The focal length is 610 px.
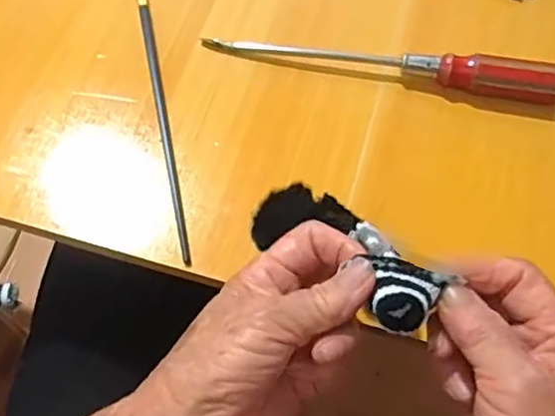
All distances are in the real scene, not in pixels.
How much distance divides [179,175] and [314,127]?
94 millimetres

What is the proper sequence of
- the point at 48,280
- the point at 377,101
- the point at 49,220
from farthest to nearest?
the point at 48,280 → the point at 377,101 → the point at 49,220

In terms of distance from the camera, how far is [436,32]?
0.45 metres

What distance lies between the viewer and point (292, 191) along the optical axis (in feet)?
1.09

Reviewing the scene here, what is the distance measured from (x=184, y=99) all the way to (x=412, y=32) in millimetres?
169

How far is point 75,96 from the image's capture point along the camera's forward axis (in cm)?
41.2

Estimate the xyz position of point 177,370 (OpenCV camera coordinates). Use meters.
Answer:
(-0.042, 0.068, 0.253)

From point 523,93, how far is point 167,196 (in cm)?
24.1

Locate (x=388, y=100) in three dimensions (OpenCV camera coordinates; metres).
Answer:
(0.075, -0.072, 0.416)

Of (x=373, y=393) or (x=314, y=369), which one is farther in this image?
(x=373, y=393)

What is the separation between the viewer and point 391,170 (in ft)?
1.28

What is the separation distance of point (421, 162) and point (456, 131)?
1.39 inches

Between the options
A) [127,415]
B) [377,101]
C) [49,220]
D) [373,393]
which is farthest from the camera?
[373,393]

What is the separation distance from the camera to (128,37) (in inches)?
17.14

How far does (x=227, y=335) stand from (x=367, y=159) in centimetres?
18.1

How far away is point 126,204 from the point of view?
0.38 meters

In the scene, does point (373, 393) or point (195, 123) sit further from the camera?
point (373, 393)

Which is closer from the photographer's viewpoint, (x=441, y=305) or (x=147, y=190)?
(x=441, y=305)

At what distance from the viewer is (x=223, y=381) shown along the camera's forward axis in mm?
247

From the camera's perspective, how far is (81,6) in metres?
0.45

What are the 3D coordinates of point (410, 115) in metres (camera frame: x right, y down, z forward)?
(0.088, -0.062, 0.411)

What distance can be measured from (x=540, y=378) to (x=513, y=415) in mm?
18

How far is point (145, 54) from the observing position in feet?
1.40
